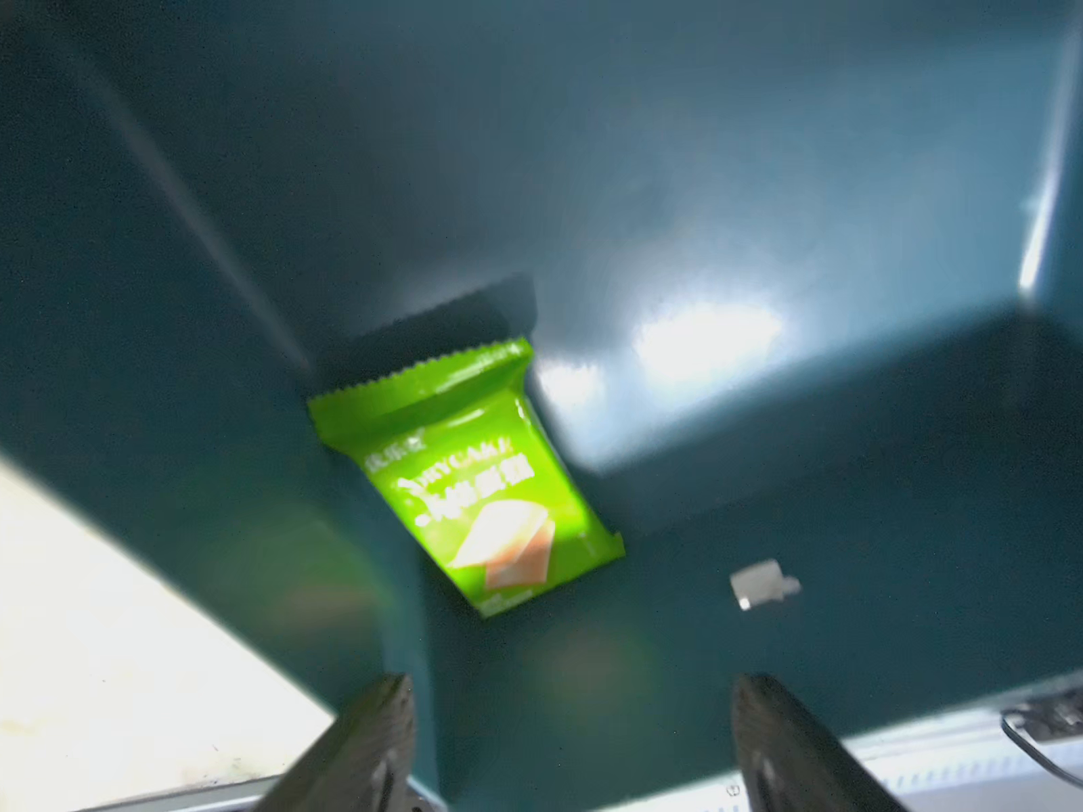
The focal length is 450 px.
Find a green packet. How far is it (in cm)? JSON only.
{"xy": [438, 430], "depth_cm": 12.1}
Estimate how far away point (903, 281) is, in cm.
12.4
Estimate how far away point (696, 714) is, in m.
0.109
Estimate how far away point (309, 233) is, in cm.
10.8
